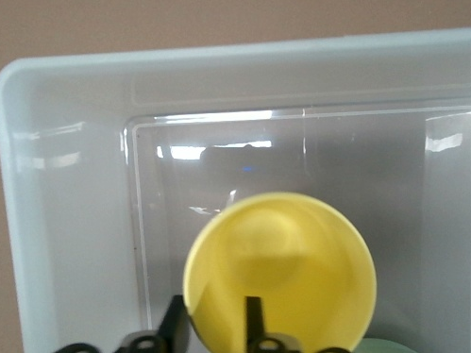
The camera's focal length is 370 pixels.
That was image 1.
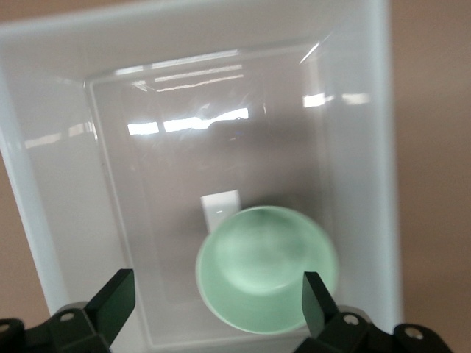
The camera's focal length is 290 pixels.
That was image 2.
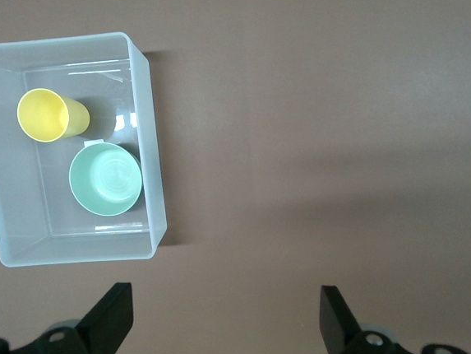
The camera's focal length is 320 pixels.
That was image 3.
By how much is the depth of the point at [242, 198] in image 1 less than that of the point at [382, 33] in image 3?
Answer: 274 mm.
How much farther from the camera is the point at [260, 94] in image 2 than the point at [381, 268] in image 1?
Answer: 37 mm.
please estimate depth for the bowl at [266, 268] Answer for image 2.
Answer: 293 mm.
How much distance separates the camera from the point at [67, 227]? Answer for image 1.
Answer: 169 mm.
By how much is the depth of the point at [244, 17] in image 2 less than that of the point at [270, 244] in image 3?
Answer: 371 mm.
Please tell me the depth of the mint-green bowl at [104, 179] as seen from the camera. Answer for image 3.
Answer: 565 mm.
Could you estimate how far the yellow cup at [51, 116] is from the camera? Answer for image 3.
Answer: 523 mm.
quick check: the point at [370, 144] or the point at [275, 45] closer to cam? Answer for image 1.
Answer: The point at [275, 45].
